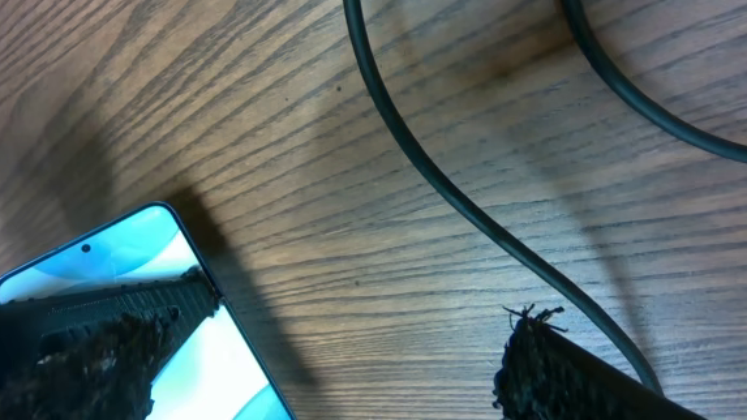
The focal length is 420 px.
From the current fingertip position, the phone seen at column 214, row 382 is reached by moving 57 mm left, 94 mm down and 66 mm forward.
